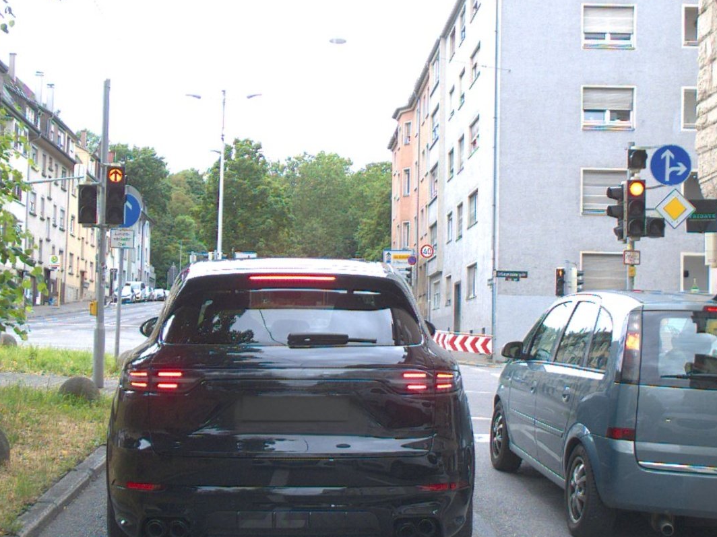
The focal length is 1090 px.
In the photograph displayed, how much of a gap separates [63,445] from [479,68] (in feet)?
110

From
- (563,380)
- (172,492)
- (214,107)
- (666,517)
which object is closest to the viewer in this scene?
(172,492)

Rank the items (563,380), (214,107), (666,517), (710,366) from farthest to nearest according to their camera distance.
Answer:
(214,107) → (563,380) → (666,517) → (710,366)

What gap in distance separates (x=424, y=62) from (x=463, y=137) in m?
11.5

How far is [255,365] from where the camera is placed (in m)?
5.00

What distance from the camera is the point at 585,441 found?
730 centimetres

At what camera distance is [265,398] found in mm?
5140

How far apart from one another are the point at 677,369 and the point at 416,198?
5317 centimetres

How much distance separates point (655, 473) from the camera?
6.56m

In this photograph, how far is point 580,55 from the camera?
37550mm

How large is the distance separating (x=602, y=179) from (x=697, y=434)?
31.6 metres

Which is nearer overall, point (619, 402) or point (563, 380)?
point (619, 402)

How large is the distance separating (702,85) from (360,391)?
15036 millimetres

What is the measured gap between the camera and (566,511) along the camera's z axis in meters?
7.48

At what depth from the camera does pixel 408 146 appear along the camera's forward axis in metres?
64.2

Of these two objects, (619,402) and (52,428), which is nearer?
(619,402)

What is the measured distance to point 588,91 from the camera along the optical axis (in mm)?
37436

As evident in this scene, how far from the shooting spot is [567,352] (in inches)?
324

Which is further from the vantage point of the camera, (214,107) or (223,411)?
(214,107)

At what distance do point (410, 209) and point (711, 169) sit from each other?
4447 cm

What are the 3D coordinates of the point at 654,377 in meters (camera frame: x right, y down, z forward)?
(1.77, 0.62, 6.61)

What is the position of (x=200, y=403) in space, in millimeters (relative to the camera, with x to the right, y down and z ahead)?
(-755, 614, 5156)

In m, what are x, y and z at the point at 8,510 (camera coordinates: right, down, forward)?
(-2.01, 1.33, 6.15)
